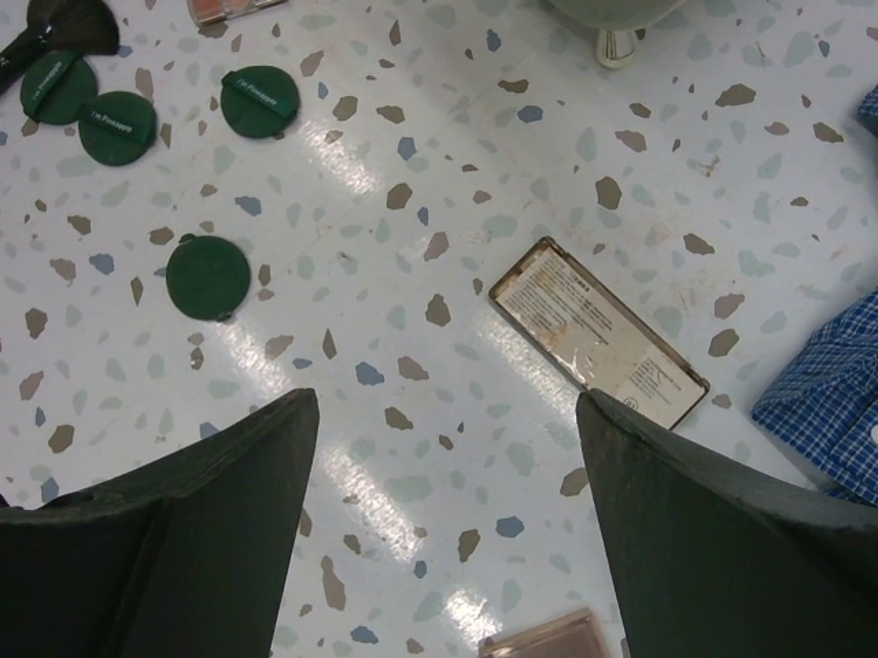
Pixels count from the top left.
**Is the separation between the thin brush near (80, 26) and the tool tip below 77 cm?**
yes

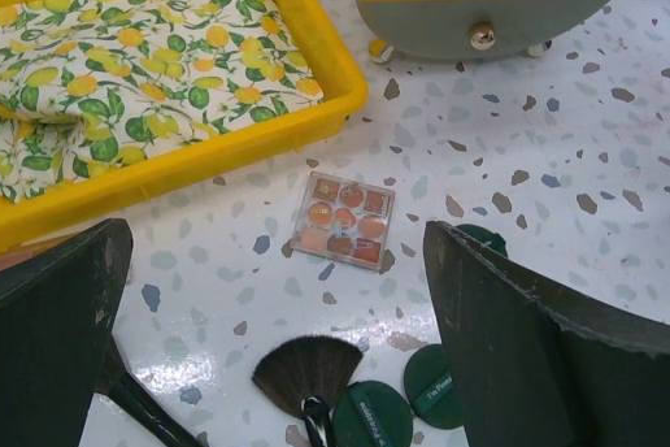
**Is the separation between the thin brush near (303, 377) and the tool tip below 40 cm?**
yes

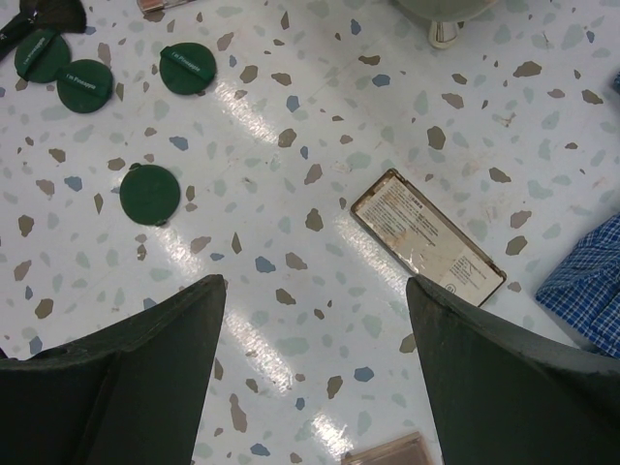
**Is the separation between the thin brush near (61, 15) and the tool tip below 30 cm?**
no

